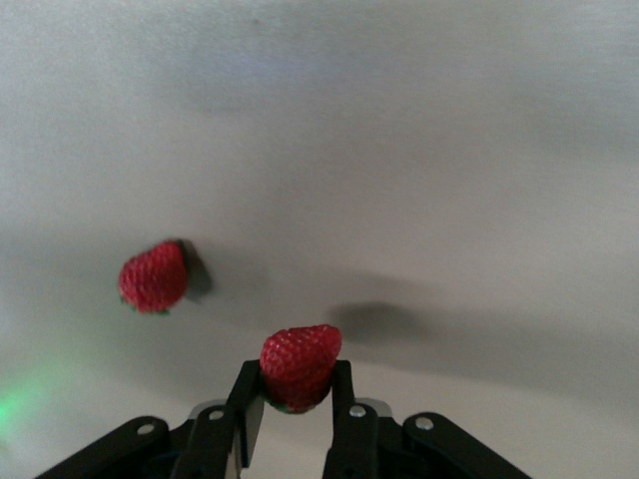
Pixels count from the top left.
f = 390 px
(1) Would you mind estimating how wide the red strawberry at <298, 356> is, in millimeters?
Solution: 27
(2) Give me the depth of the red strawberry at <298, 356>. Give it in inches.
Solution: 5.5
